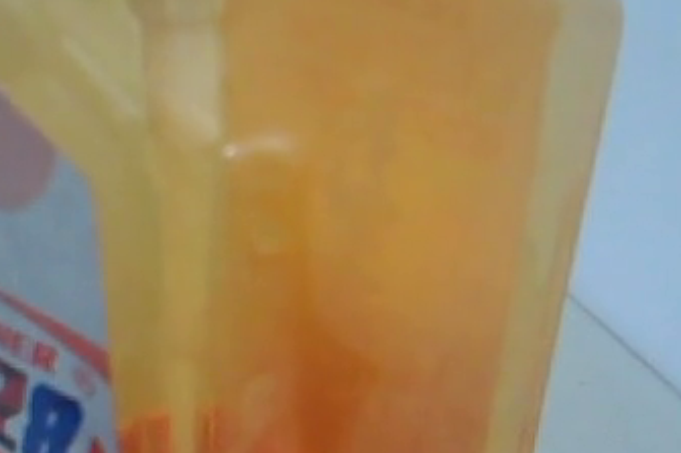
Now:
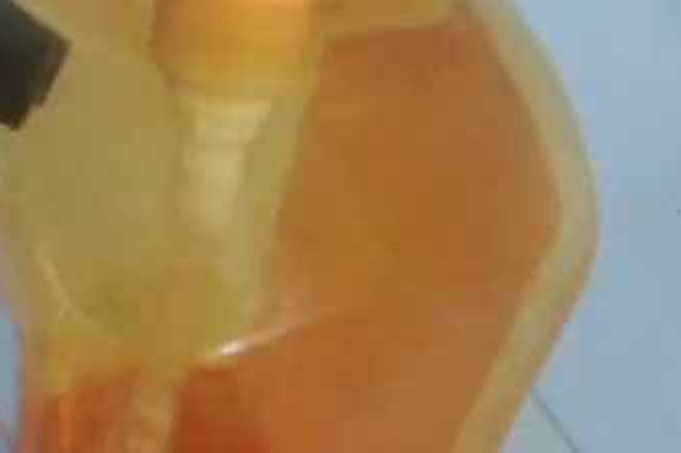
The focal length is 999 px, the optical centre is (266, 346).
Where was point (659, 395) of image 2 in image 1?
out of view
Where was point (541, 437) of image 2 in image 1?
out of view
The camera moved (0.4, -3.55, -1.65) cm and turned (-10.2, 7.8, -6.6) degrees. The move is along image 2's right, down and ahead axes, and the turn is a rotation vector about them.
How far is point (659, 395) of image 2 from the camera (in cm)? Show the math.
Same point in image 1: out of view, so can't triangulate
Depth by eye ~ 32.1 cm
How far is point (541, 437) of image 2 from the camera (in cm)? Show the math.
Same point in image 1: out of view, so can't triangulate
Depth by eye ~ 36.3 cm
